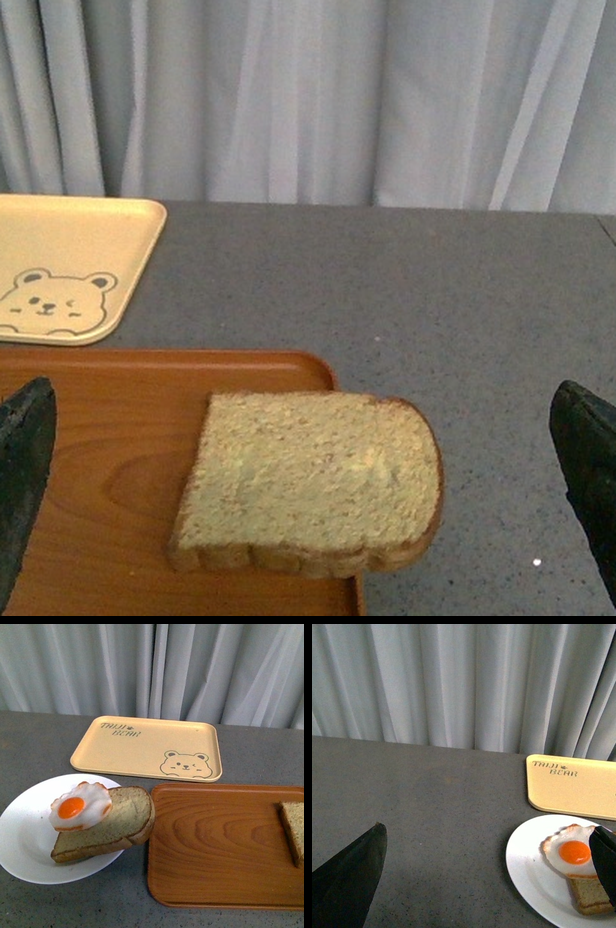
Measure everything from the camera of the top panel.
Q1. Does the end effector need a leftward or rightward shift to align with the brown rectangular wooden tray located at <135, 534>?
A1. Confirmed: left.

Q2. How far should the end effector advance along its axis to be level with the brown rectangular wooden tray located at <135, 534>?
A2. The brown rectangular wooden tray located at <135, 534>: 14.2cm.

